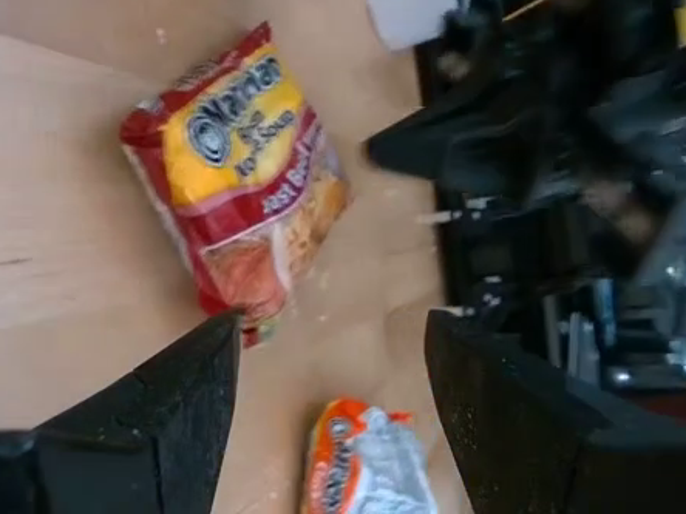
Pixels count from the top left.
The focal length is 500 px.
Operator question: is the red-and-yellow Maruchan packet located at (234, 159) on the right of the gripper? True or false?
False.
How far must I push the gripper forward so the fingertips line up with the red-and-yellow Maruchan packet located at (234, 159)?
About 0.102 m.
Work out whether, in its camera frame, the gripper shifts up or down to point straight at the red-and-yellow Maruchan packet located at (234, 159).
Up.
